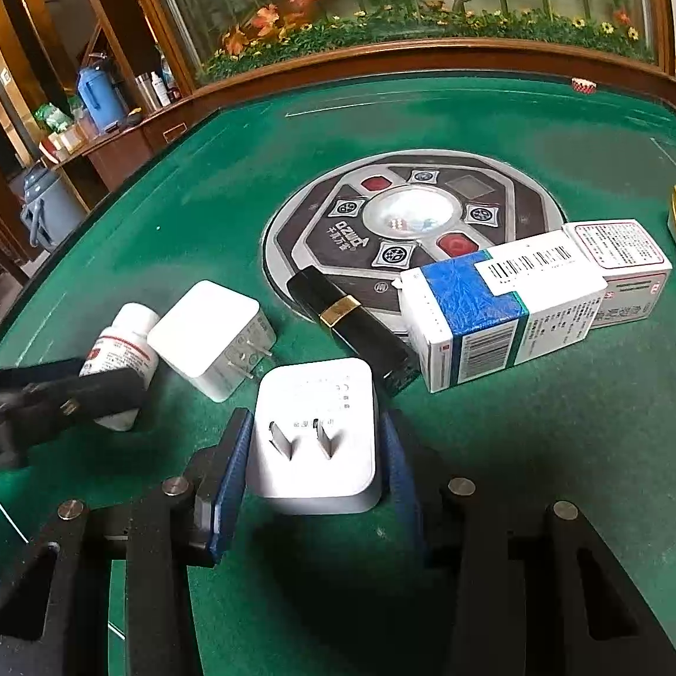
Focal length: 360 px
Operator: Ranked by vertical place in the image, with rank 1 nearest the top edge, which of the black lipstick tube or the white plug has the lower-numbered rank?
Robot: the black lipstick tube
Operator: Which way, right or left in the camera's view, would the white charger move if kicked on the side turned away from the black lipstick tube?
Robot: right
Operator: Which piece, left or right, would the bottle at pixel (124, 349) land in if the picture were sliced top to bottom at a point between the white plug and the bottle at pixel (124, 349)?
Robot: left
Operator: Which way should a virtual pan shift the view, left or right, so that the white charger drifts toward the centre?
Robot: left
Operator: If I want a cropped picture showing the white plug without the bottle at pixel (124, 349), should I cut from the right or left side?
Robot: left
